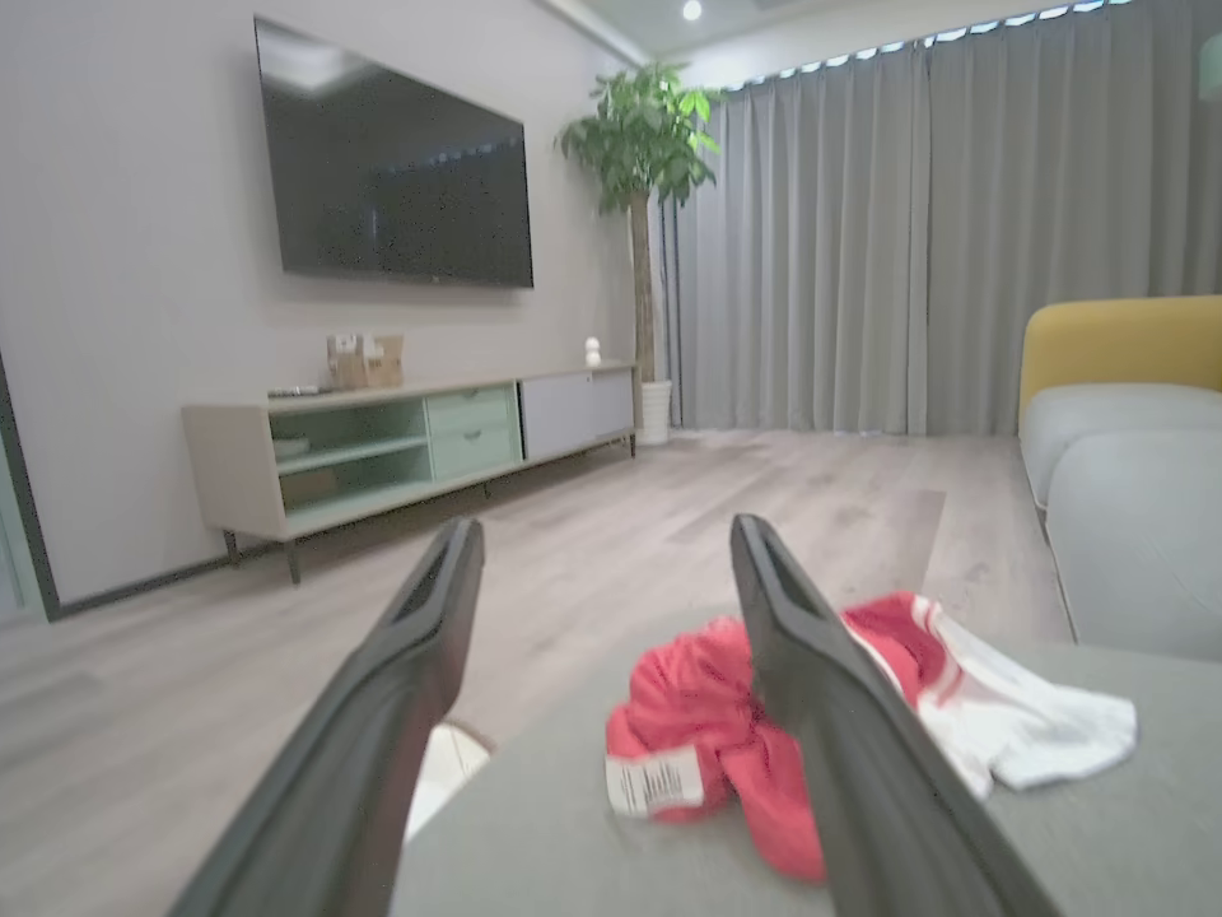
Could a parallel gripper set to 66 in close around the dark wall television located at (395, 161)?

Yep

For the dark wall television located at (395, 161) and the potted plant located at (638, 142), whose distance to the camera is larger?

The potted plant

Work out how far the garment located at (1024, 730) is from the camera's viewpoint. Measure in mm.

~342 mm

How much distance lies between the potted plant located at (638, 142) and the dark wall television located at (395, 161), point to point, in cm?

~135.8 cm

